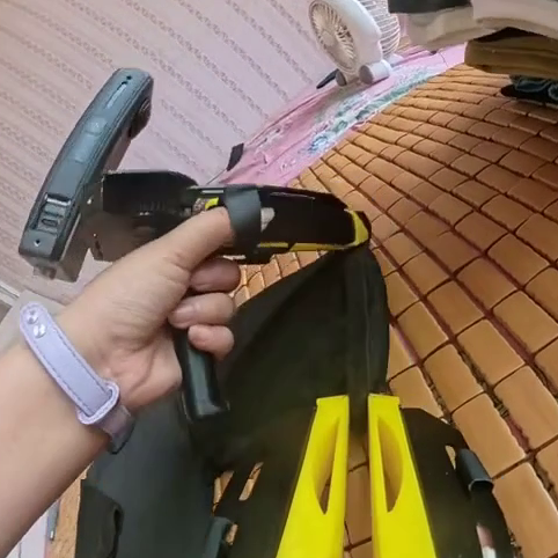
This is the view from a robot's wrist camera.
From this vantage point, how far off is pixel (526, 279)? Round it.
0.14 m
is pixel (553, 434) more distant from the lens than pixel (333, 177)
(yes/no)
No
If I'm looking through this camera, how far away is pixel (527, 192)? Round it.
0.18 m
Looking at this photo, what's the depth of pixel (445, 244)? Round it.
0.20 m
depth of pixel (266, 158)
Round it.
0.84 m
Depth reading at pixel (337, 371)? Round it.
0.20 m
